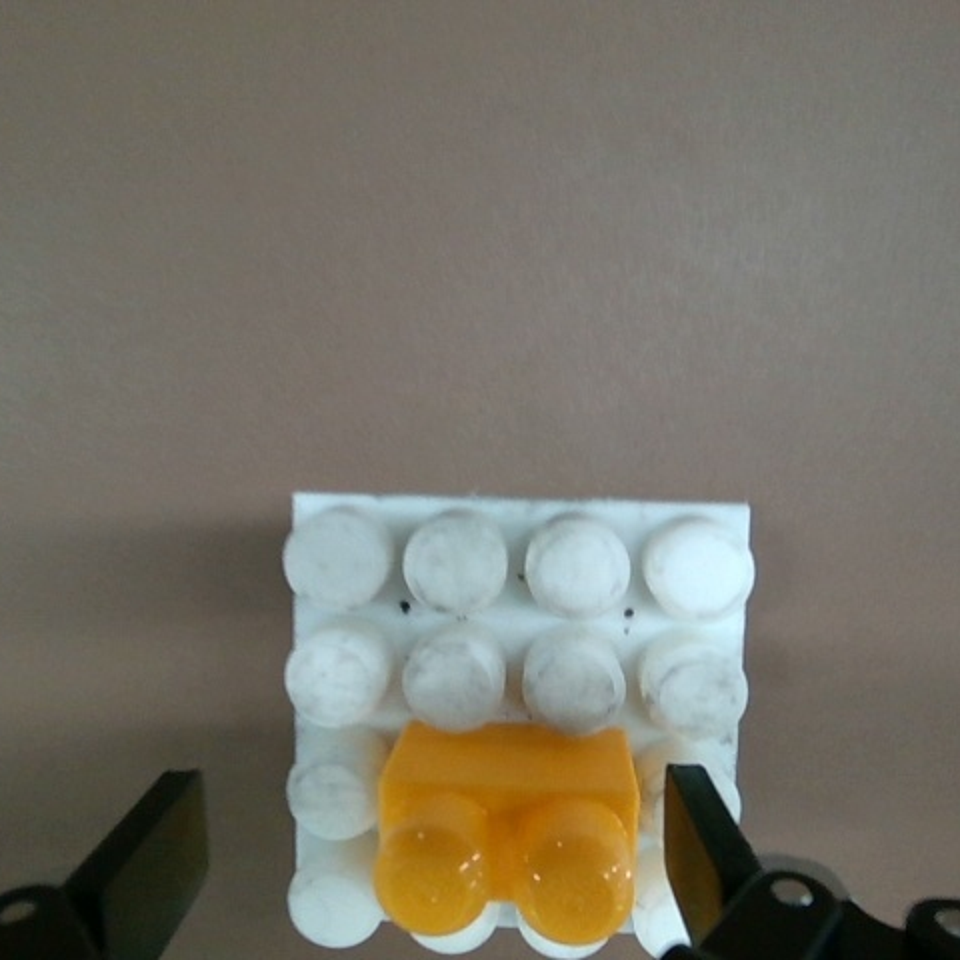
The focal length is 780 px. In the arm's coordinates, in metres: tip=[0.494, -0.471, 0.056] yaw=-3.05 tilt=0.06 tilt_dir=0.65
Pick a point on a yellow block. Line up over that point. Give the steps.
Yellow block: pixel (507, 811)
Spot straight below the gripper: (457, 703)
Offset right in the image ≈ 0.014 m
Offset up in the image ≈ -0.013 m
Image right, in the arm's axes = (cos(yaw), sin(yaw)) = (cos(-3.05), sin(-3.05)) = (-0.996, -0.091)
Image up, in the arm's axes = (-sin(yaw), cos(yaw)) = (0.091, -0.996)
Move = offset right × image right + offset up × image up = 0.014 × (-0.996, -0.091) + (-0.013) × (0.091, -0.996) = (-0.015, 0.012) m
New position = tip + move = (0.494, -0.471) + (-0.015, 0.012) = (0.479, -0.459) m
Distance to move = √((-0.015)² + 0.012²) = 0.019 m
Already lined up (within 0.02 m)? 0.019 < 0.02, so yes
